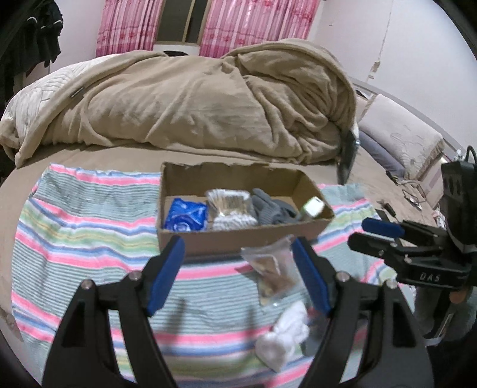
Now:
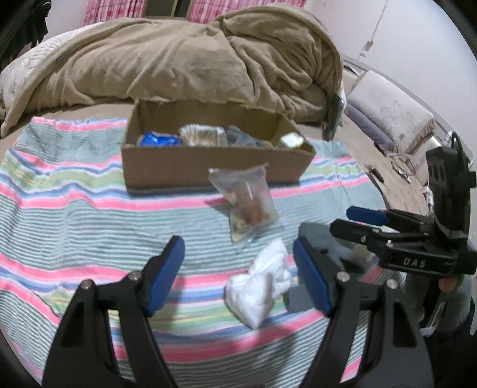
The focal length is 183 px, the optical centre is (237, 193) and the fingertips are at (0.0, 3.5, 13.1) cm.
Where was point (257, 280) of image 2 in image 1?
[281, 335]
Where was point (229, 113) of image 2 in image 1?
[253, 174]
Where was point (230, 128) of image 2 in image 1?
[255, 192]
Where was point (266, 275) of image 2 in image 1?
[288, 331]
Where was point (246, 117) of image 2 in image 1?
[269, 177]
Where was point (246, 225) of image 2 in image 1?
[273, 293]
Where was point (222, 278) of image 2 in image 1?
[251, 335]
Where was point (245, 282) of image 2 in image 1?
[271, 338]
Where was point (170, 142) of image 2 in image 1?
[199, 211]
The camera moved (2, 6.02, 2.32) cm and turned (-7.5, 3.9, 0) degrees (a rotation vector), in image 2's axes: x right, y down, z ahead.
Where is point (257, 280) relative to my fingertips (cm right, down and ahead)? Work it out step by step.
Same point in image 1: (281, 335)
Lens distortion: too large to triangulate
Estimated depth: about 14.7 cm
Right of the camera: about 1.8 cm
Down from the camera: about 7.6 cm
Offset = (right, down, depth) - fingertips = (1.8, 7.6, 14.7) - (0.0, 3.5, 13.1) = (1.8, 4.1, 1.6) cm
Between the fingers? no
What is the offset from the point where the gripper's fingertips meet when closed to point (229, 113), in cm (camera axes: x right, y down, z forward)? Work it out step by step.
Same point in image 1: (253, 174)
Lens distortion: too large to triangulate
Estimated depth: about 28.4 cm
Right of the camera: about -1.3 cm
Down from the camera: about -13.2 cm
Offset = (right, down, depth) - fingertips = (-1.3, -13.2, 28.4) - (0.0, 3.5, 13.1) = (-1.3, -16.7, 15.3) cm
Between the fingers? no
